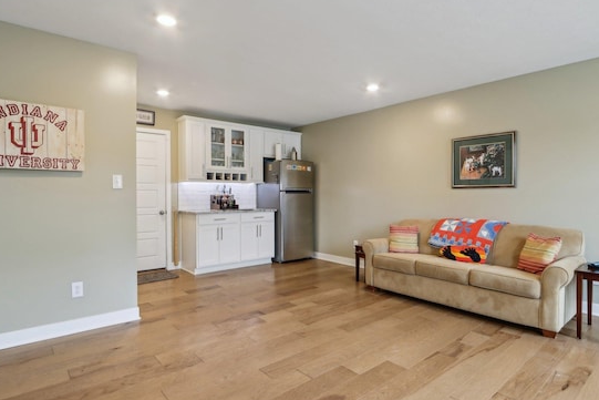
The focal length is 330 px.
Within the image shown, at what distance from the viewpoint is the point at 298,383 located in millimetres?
2063

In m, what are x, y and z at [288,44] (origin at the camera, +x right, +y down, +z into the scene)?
(-0.10, -1.37, 2.97)

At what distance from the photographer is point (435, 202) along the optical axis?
439 centimetres

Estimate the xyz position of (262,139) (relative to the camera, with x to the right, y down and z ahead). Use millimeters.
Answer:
(-641, -1068, 5886)

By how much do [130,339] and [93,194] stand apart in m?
1.27

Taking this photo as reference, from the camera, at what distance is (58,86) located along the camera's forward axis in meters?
2.79

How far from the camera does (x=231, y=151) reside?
552cm

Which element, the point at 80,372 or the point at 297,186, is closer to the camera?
the point at 80,372

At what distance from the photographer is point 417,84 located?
3975 millimetres

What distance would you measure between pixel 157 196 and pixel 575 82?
211 inches

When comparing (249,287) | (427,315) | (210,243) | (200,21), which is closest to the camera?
(200,21)

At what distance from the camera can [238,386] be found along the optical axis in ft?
6.73

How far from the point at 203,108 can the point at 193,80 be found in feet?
4.25

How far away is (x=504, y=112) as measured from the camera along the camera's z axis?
376 cm

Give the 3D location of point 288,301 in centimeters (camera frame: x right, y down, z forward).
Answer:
(-12, 111, 365)

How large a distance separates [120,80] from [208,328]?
7.75 feet

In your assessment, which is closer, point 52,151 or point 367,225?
point 52,151

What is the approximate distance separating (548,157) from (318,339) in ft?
9.79

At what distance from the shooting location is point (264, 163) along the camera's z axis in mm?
5960

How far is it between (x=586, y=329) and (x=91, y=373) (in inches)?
155

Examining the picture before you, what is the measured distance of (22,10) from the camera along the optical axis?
8.03 feet

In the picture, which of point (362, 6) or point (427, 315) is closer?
point (362, 6)

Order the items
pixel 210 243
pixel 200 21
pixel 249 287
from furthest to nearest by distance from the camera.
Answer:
pixel 210 243 → pixel 249 287 → pixel 200 21
